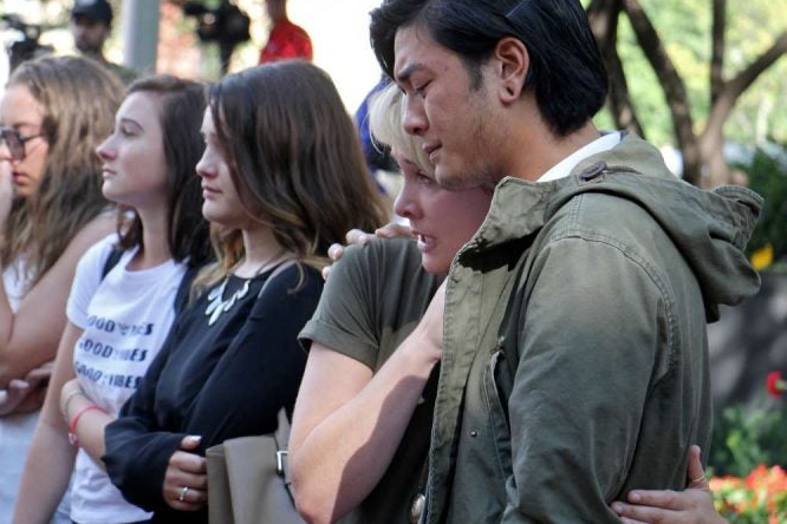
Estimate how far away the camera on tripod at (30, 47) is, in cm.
1246.1
